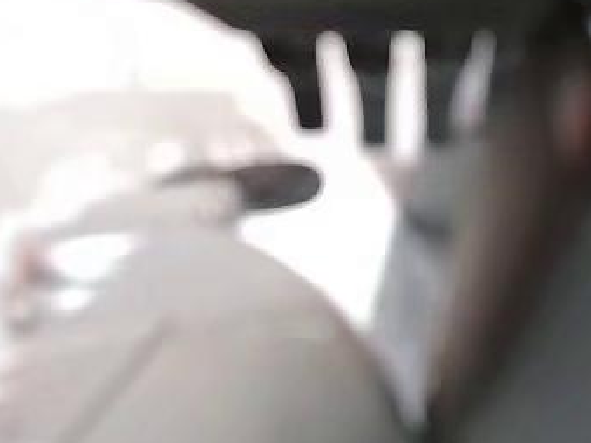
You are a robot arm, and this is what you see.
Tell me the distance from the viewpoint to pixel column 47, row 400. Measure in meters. Approximately 0.131 meters
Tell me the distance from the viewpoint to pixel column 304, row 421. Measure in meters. Approximately 0.120 meters
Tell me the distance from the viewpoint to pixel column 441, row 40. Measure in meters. Approximately 0.063 meters
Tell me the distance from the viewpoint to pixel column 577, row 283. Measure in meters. Approximately 0.056 meters
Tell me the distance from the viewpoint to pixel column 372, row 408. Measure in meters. Approximately 0.123 meters
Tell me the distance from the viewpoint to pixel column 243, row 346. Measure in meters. Approximately 0.135 meters
